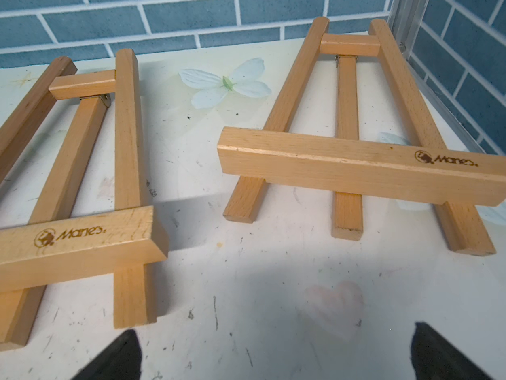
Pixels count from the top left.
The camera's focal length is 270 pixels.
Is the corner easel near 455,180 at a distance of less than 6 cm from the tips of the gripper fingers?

nope

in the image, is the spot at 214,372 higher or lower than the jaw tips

lower

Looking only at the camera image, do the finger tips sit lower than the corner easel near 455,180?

yep

